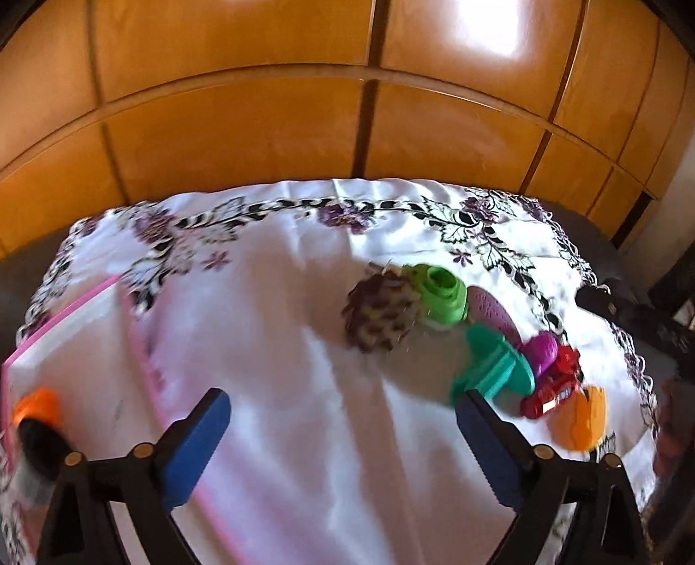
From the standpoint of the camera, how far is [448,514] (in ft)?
0.433

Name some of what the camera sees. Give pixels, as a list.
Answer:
- dark cylinder [38,453]

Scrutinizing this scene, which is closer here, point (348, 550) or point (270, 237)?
point (348, 550)

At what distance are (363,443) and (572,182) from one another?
30.14 inches

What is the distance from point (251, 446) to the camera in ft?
0.488

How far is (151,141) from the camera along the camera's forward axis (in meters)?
0.290

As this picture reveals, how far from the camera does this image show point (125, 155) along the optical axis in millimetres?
286

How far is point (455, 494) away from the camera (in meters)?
0.142

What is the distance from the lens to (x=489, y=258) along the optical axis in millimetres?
312

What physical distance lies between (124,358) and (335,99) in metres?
0.385

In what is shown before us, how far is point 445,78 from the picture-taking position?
0.327 metres

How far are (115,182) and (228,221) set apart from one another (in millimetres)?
238

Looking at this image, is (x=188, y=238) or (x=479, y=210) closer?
(x=188, y=238)

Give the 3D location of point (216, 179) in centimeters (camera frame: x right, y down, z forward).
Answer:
(-19.3, -15.8, 37.3)

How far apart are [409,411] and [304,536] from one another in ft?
0.368

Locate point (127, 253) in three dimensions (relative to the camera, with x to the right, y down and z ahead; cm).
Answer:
(-24.4, -3.9, 24.6)

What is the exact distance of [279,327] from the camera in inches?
8.40

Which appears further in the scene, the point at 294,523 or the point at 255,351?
the point at 255,351
